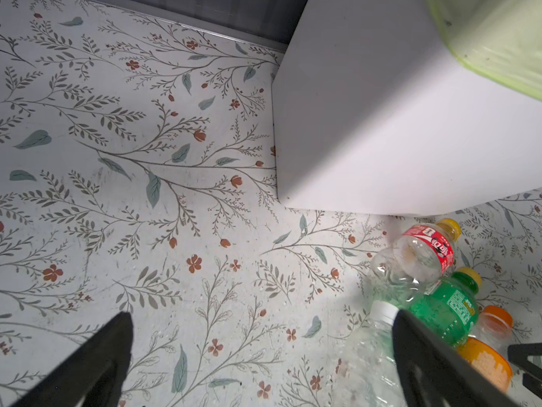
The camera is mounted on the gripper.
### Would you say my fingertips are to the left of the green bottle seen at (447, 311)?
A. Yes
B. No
A. Yes

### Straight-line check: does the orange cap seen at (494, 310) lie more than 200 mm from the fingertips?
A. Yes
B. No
A. Yes

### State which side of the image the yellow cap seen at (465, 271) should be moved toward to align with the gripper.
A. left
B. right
A. left

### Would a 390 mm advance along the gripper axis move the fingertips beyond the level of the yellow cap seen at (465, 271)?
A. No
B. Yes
B. Yes

